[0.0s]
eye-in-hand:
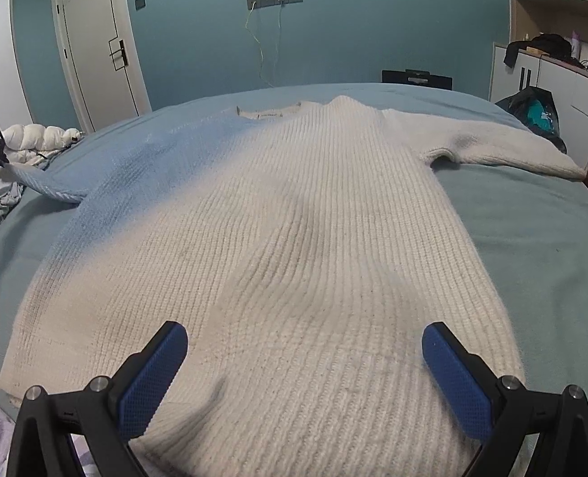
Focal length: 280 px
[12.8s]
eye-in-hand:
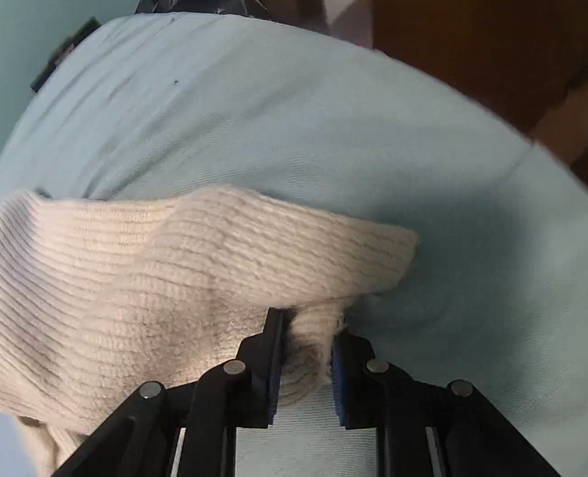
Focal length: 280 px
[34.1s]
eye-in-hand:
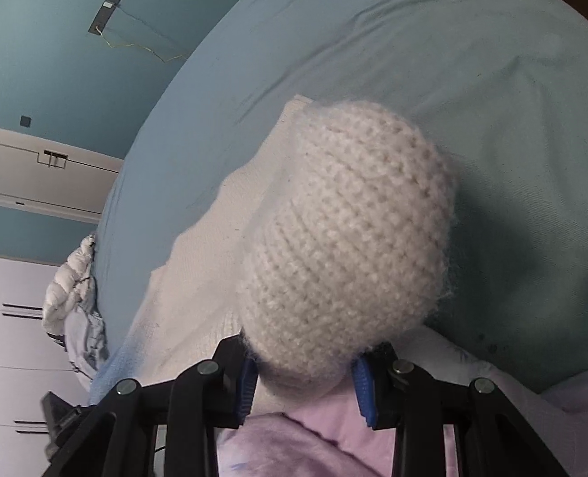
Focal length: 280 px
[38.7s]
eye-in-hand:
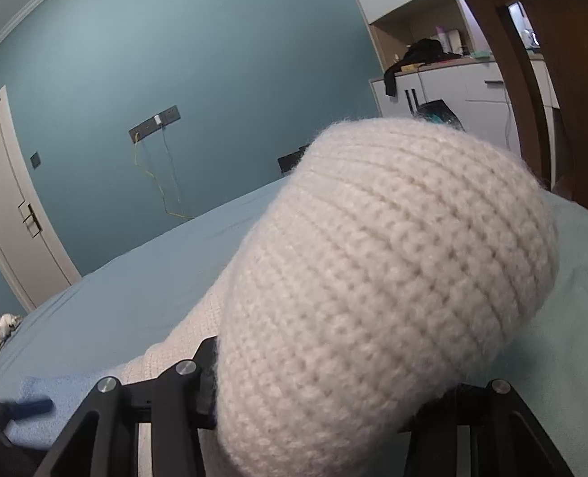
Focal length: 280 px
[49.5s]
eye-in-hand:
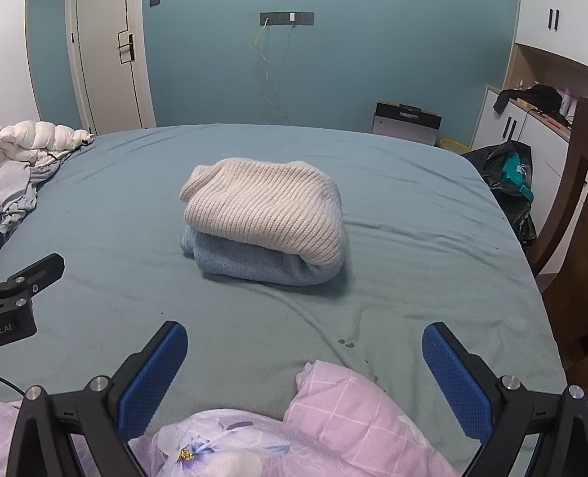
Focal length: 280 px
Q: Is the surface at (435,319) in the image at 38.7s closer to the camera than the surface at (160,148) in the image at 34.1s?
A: yes
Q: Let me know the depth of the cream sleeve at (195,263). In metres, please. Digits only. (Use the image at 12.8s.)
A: 0.11
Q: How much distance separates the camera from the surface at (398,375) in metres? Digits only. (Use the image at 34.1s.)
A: 0.08
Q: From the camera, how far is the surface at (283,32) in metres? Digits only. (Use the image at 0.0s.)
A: 1.31
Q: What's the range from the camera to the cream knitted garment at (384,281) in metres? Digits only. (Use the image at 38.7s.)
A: 0.06
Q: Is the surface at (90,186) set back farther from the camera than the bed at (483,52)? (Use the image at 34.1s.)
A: yes
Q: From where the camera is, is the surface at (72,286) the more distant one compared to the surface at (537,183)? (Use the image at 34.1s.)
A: yes
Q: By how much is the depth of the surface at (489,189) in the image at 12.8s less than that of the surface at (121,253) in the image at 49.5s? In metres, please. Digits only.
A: 0.39
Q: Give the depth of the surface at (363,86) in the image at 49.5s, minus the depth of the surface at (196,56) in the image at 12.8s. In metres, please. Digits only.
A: 1.30
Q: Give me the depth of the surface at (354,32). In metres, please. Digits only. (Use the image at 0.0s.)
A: 1.25
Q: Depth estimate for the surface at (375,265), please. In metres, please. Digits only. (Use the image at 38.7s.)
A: 0.06
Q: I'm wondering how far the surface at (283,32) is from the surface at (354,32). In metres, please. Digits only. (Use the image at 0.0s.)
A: 0.42
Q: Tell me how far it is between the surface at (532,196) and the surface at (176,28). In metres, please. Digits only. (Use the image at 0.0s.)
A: 2.03
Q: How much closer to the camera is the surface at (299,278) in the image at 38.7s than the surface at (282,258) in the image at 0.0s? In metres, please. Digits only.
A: 0.12
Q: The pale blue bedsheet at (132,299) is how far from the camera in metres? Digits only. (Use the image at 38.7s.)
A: 0.41
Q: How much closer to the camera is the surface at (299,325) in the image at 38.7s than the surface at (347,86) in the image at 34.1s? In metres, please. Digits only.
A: 0.25
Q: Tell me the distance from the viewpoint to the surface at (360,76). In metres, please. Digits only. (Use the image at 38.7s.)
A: 1.61
